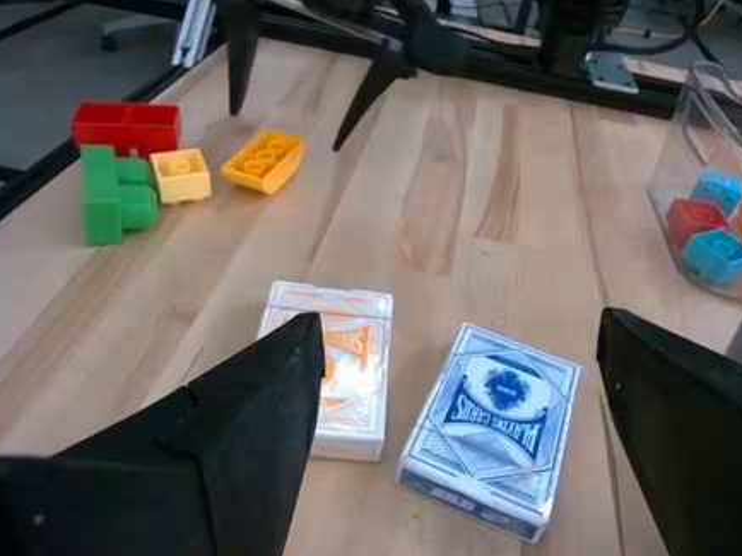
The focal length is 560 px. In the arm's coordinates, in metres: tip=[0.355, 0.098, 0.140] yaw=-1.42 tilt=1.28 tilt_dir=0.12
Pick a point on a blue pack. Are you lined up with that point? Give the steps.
Blue pack: pixel (493, 406)
Spot straight below the gripper: below the image
Error right in the image ≈ 0.037 m
Error up in the image ≈ 0.090 m
Image right, in the arm's axes = (cos(yaw), sin(yaw)) = (cos(-1.42), sin(-1.42)) = (0.150, -0.989)
Image up, in the arm's axes = (-sin(yaw), cos(yaw)) = (0.989, 0.150)
Move = error right · image right + error up · image up = 0.037 · (0.150, -0.989) + 0.090 · (0.989, 0.150) = (0.095, -0.023) m
Target = tip + move = (0.355, 0.098) + (0.095, -0.023) = (0.450, 0.075) m
Length of the move = √(0.095² + (-0.023)²) = 0.098 m
Lined up (within 0.02 m)? 0.098 ≥ 0.02, so no
